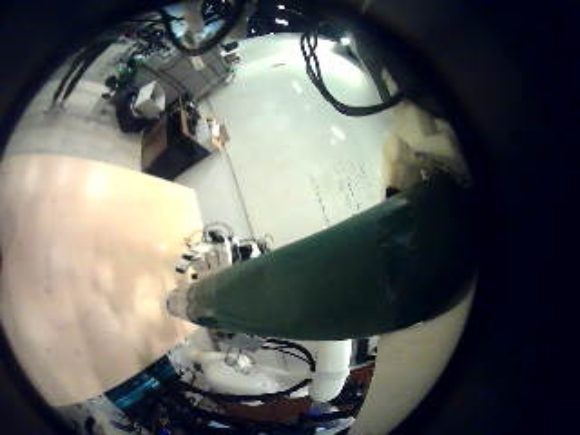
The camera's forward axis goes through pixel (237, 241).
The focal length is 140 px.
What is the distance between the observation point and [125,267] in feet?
1.228

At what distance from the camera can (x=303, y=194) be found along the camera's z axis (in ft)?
3.163

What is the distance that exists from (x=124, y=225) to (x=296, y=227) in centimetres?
106.6

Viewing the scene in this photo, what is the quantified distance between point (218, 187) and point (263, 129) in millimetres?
736

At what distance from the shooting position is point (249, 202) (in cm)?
116.4

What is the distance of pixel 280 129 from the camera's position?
99.1 cm

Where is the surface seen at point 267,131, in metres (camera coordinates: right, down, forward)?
(0.292, -1.042, 1.043)

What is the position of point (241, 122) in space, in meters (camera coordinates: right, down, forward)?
(0.058, -1.265, 1.144)

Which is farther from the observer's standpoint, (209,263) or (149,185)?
(149,185)

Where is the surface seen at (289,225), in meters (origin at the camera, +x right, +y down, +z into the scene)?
(0.417, -0.123, 1.030)

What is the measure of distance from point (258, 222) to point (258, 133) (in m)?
0.883

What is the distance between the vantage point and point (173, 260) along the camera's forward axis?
572mm

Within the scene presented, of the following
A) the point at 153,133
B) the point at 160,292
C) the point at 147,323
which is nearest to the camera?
the point at 147,323

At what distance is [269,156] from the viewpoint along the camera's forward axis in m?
1.059

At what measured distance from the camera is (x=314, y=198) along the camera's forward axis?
0.930 meters

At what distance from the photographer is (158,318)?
0.421m

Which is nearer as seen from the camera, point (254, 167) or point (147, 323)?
point (147, 323)

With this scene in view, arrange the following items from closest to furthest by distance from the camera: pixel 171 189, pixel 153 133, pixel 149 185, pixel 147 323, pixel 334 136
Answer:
pixel 147 323, pixel 149 185, pixel 171 189, pixel 334 136, pixel 153 133

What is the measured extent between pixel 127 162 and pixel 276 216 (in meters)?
1.633

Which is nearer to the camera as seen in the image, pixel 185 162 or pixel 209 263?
pixel 209 263

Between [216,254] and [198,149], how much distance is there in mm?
1410

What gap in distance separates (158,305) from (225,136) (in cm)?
156.6

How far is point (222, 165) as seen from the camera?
1.264 meters
